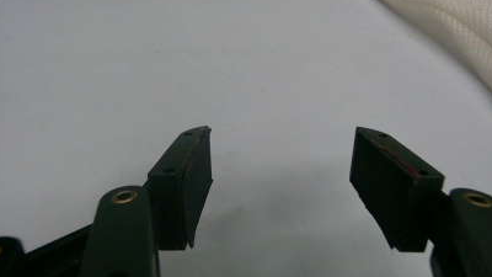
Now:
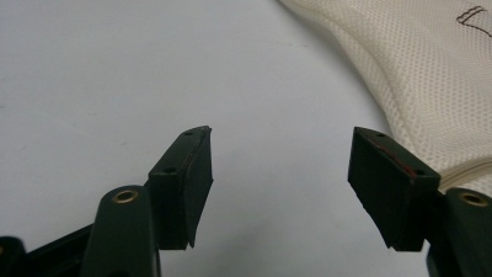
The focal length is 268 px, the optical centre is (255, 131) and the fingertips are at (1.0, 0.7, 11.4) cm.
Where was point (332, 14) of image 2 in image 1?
[445, 5]
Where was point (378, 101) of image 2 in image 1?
out of view
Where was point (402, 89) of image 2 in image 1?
out of view
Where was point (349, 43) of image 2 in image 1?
[463, 32]
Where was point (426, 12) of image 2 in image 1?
out of view
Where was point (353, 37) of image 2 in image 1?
[468, 26]
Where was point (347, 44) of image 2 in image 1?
[460, 33]
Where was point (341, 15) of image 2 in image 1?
[455, 6]
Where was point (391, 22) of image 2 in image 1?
out of view
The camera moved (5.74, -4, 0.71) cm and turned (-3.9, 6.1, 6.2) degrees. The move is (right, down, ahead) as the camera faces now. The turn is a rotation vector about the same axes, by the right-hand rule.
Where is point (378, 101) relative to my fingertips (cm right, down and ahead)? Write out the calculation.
Match in image 1: out of view, so can't triangulate
Estimated depth: about 19.9 cm
Right of the camera = (x - centre x) * depth / focal length = (378 - 255) * 19.9 / 268 = 9.1 cm
Down from the camera = (y - centre y) * depth / focal length = (101 - 131) * 19.9 / 268 = -2.2 cm
Offset = (right, down, depth) - fingertips = (9.1, -2.2, 19.9) - (1.0, 0.7, 11.4) = (8.1, -2.9, 8.5) cm
Would closing now pinch that exact spot? no
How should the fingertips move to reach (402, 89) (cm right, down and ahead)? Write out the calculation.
Match in image 1: out of view, so can't triangulate
Estimated depth: about 20.4 cm
Right of the camera: about 11.3 cm
Down from the camera: about -3.3 cm
Offset = (right, down, depth) - fingertips = (11.3, -3.3, 20.4) - (1.0, 0.7, 11.4) = (10.3, -4.0, 9.0) cm
Would closing now pinch that exact spot? no
